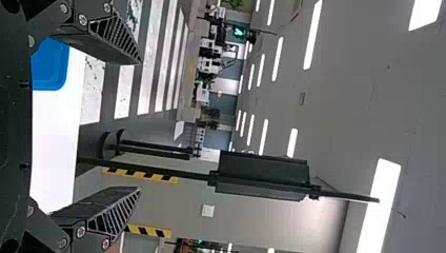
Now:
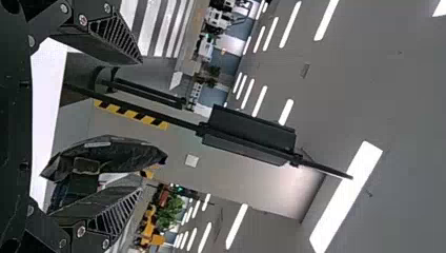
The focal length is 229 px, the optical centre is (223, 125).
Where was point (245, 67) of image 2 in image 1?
[243, 105]
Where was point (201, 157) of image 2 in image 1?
[216, 205]
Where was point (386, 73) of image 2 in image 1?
[381, 88]
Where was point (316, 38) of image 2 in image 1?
[305, 67]
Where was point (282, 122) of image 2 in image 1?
[291, 153]
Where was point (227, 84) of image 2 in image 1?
[229, 124]
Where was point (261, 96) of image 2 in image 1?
[264, 129]
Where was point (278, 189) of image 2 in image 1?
[302, 225]
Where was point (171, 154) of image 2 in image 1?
[186, 207]
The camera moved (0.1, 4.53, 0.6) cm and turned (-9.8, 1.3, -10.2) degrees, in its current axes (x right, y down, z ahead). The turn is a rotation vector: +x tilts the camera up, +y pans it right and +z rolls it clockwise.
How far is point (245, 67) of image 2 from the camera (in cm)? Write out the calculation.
Match in image 1: (243, 105)
Lens distortion: small
Corrected for the turn = (243, 105) rotated by (9.8, -1.3, 10.2) degrees = (245, 68)
Parallax in y = 68 - 67 = 1 px, too small to triangulate
Estimated depth ≈ 952.1 cm
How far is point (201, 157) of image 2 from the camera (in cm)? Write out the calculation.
Match in image 1: (216, 205)
Lens distortion: small
Corrected for the turn = (216, 205) rotated by (9.8, -1.3, 10.2) degrees = (201, 161)
Parallax in y = 161 - 157 = 4 px, too small to triangulate
Estimated depth ≈ 240.5 cm
